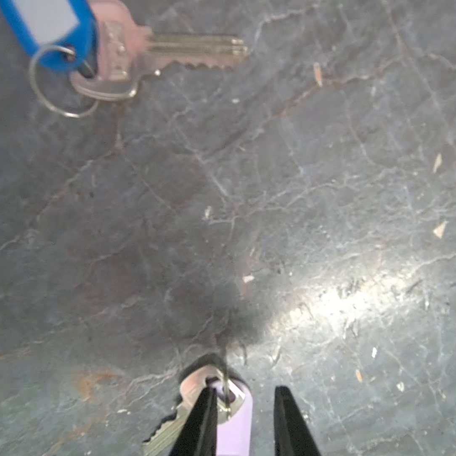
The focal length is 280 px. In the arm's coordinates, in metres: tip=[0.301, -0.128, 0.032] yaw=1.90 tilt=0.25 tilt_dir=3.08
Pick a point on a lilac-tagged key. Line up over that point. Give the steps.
Lilac-tagged key: at (231, 430)
Going straight down, the gripper lands at: (236, 361)
Offset right in the picture: about -0.002 m
Offset up in the picture: about -0.031 m
Picture right, in the arm's axes = (cos(yaw), sin(yaw)) = (cos(1.90), sin(1.90)) = (-0.323, 0.946)
Picture up, in the arm's axes = (-sin(yaw), cos(yaw)) = (-0.946, -0.323)
Move = offset right * picture right + offset up * picture up = -0.002 * (-0.323, 0.946) + (-0.031) * (-0.946, -0.323) = (0.030, 0.008) m
Target = tip + move = (0.301, -0.128) + (0.030, 0.008) = (0.331, -0.120) m
Distance to move = sqrt(0.030^2 + 0.008^2) = 0.031 m
Lined up to begin with (within 0.02 m)? 0.031 >= 0.02, so no
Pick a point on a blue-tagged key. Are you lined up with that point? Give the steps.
Blue-tagged key: at (114, 52)
Going straight down, the gripper lands at: (236, 361)
Offset right in the picture: about -0.036 m
Offset up in the picture: about 0.104 m
Picture right, in the arm's axes = (cos(yaw), sin(yaw)) = (cos(1.90), sin(1.90)) = (-0.323, 0.946)
Picture up, in the arm's axes = (-sin(yaw), cos(yaw)) = (-0.946, -0.323)
Move = offset right * picture right + offset up * picture up = -0.036 * (-0.323, 0.946) + 0.104 * (-0.946, -0.323) = (-0.087, -0.068) m
Target = tip + move = (0.301, -0.128) + (-0.087, -0.068) = (0.214, -0.196) m
Distance to move = sqrt((-0.087)^2 + (-0.068)^2) = 0.110 m
Lined up (within 0.02 m)? 0.110 >= 0.02, so no
